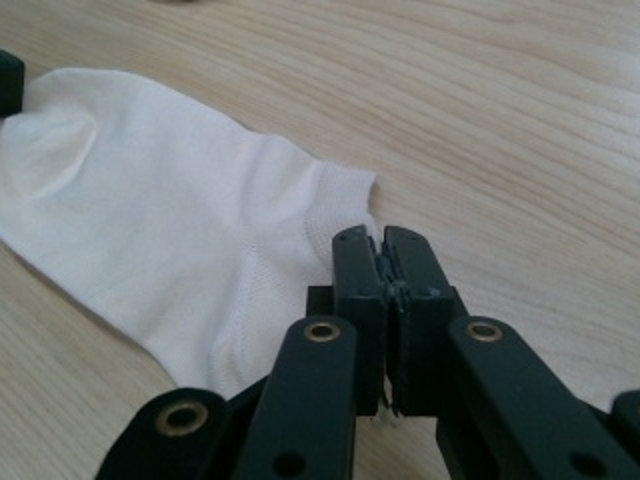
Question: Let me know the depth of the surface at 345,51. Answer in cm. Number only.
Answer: 18.6

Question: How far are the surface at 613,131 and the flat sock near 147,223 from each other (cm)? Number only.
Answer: 16.1

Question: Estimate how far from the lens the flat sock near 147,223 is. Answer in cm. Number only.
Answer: 14.6

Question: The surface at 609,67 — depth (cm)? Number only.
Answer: 15.8

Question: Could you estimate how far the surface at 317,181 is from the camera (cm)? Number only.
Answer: 14.0

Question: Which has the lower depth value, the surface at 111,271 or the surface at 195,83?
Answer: surface at 111,271

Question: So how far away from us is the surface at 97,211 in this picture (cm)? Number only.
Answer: 15.9

